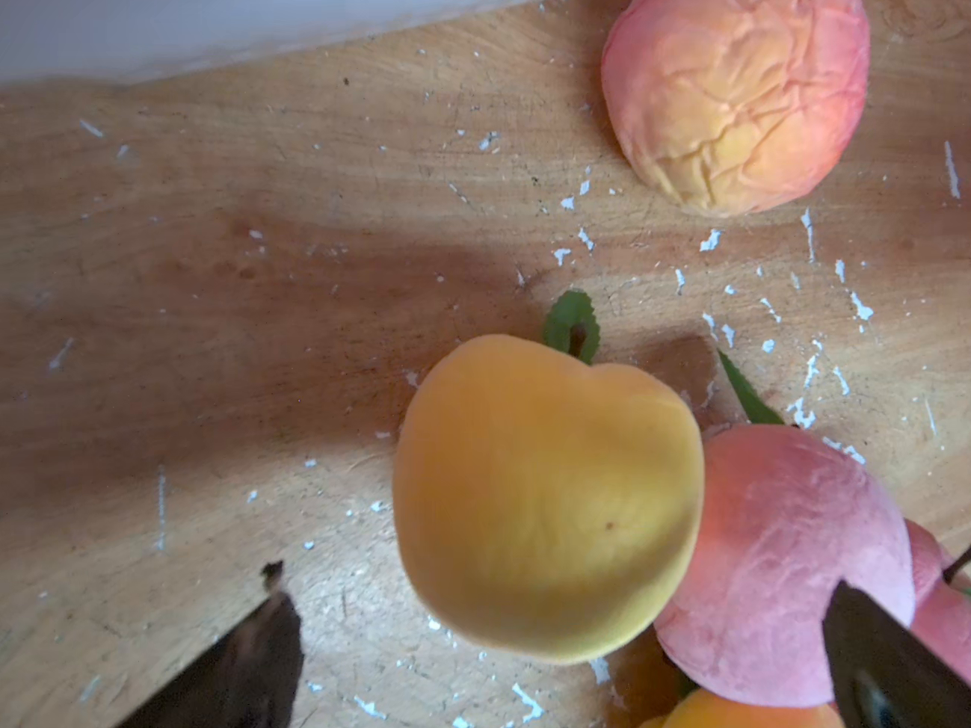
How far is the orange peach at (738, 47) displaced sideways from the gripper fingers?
1.9in right
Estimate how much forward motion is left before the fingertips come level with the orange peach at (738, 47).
~3.1in
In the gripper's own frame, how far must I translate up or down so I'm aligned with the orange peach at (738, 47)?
3.6in up
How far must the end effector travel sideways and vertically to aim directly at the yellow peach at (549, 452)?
0.0in right; 0.9in up
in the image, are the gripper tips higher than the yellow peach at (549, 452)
no
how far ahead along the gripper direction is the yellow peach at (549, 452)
~0.7in
